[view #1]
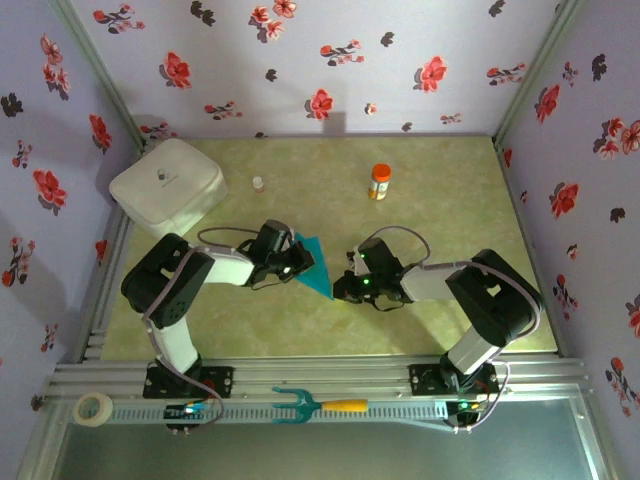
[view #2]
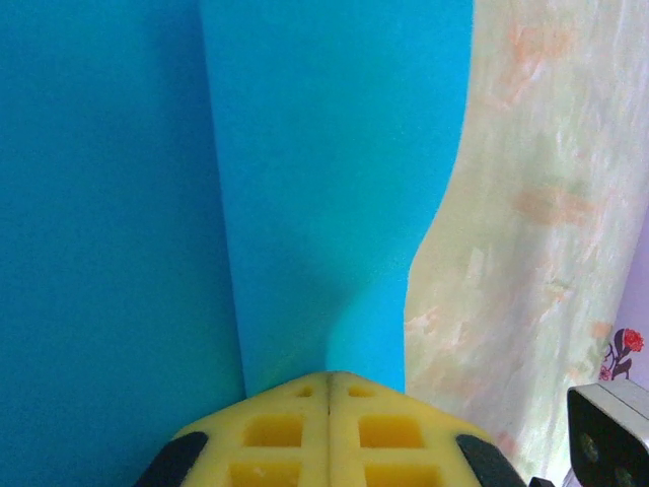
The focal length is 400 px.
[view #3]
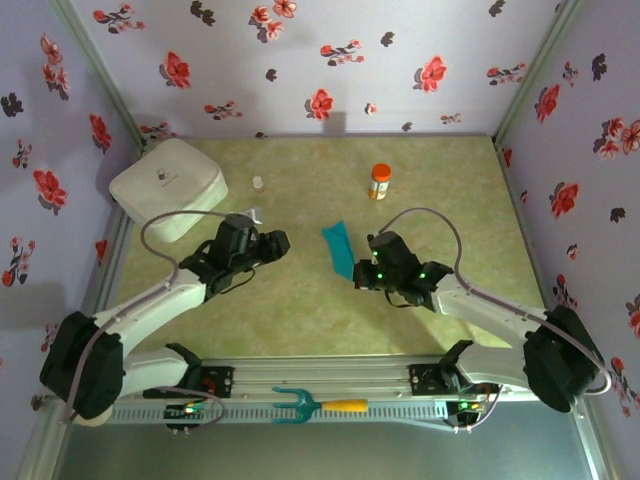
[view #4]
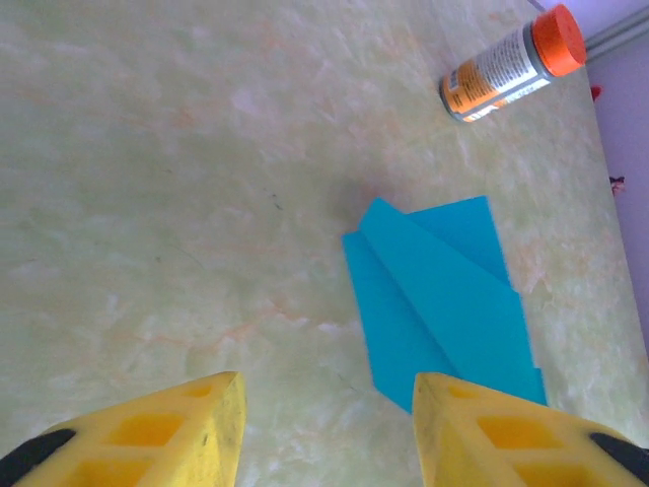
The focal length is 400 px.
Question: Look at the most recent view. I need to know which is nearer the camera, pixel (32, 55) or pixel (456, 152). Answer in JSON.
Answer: {"estimate": "pixel (32, 55)"}

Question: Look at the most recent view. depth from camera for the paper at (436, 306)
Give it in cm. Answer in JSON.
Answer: {"estimate_cm": 23}

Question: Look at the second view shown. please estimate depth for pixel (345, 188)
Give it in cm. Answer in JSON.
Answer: {"estimate_cm": 8}

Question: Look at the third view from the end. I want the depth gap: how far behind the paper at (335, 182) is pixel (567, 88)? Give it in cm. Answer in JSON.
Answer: {"estimate_cm": 10}

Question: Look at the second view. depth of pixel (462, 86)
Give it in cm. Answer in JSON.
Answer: {"estimate_cm": 10}

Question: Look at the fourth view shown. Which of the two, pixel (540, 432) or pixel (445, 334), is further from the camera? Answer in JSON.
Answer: {"estimate": "pixel (445, 334)"}

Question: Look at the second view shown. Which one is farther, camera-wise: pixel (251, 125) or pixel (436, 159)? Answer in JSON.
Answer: {"estimate": "pixel (436, 159)"}

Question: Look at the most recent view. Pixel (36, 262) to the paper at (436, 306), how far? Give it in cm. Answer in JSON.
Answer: {"estimate_cm": 20}

